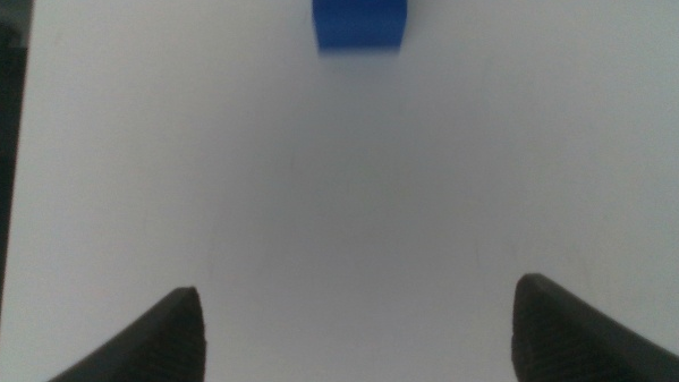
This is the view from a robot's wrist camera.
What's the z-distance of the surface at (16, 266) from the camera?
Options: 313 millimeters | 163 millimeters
313 millimeters
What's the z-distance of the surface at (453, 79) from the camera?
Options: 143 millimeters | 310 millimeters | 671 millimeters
310 millimeters
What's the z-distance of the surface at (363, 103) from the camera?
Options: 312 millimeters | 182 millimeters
312 millimeters
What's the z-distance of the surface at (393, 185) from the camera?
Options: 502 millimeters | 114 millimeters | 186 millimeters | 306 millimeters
306 millimeters
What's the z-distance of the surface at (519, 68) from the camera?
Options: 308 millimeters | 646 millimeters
308 millimeters
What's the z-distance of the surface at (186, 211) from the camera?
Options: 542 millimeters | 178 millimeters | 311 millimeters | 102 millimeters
311 millimeters
